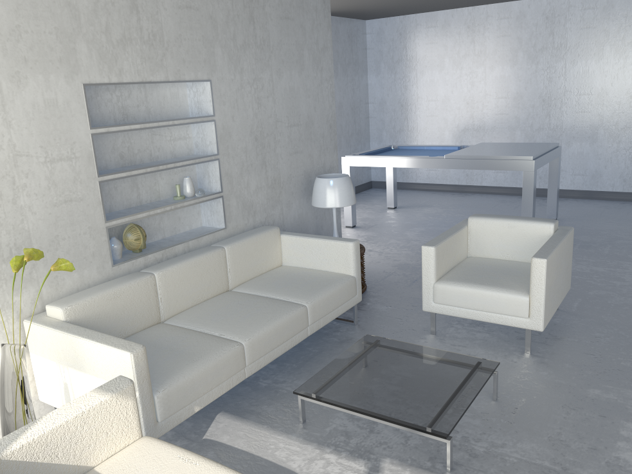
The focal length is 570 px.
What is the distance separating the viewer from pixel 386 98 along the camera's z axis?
8.53 m

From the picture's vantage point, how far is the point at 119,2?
10.1ft

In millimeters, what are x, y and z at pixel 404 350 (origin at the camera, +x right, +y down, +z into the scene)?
(479, 611, 3071)

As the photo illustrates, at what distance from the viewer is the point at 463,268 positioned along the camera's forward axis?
3.74 m

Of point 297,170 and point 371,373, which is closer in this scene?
point 371,373

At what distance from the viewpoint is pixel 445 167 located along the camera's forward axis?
18.9 ft

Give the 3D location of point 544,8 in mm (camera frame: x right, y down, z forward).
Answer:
(2831, -2838, 7067)

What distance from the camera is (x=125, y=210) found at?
3.43 meters

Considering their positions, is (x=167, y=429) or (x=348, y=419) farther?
(x=348, y=419)

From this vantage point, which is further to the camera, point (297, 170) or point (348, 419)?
point (297, 170)

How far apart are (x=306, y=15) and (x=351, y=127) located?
3.93 metres

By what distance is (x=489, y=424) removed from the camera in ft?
8.80

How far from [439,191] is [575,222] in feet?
8.10

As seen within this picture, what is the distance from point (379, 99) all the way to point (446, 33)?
4.43 feet

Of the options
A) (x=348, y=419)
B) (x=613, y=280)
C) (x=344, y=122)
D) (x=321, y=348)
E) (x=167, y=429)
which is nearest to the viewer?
(x=167, y=429)

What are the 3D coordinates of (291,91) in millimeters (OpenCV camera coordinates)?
(-188, -1122, 4394)

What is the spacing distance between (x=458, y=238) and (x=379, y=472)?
1.89 m

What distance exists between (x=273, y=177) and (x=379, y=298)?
1.22 metres

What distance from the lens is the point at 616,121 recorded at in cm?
692

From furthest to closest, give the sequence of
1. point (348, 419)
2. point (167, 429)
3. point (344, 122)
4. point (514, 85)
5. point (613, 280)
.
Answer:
point (344, 122)
point (514, 85)
point (613, 280)
point (348, 419)
point (167, 429)

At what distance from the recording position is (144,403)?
2.39 m

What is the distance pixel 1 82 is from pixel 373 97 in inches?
261

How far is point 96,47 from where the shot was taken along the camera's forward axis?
2.98m
